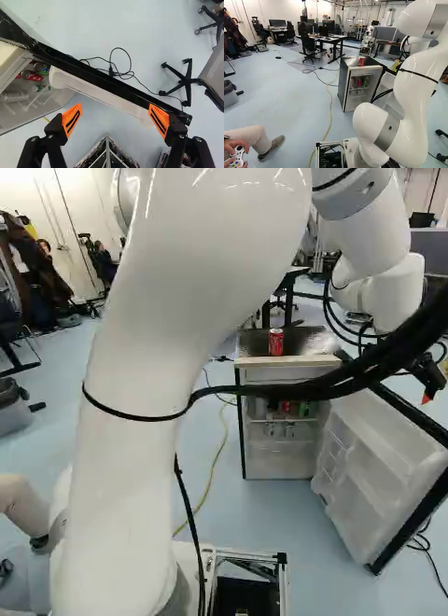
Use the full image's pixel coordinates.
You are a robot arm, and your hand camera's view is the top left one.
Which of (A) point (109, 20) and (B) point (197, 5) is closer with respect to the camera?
(A) point (109, 20)

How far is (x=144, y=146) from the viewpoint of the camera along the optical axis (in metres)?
1.054

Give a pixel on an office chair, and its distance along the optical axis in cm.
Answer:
[187, 82], 97.0 cm

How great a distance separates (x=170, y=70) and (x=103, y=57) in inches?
36.21

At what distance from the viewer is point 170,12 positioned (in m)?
1.163

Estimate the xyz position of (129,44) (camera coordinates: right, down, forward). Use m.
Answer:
(0.185, -0.555, 1.072)

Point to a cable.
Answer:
[120, 74]

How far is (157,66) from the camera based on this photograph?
1117 millimetres

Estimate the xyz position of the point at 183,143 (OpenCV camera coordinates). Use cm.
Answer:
(8.0, 6.5, 9.5)

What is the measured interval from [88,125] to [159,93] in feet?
3.163

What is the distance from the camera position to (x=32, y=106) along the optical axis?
60.5 cm

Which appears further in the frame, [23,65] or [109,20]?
[109,20]

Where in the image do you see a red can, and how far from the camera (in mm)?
[33, 75], 480 mm

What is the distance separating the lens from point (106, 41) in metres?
1.035

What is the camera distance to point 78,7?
1000 mm

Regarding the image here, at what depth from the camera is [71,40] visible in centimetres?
98.3

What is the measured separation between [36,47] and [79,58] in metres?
0.872

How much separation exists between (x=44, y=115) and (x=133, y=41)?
1218 millimetres

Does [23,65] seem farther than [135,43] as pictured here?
No

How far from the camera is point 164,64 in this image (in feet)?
3.506
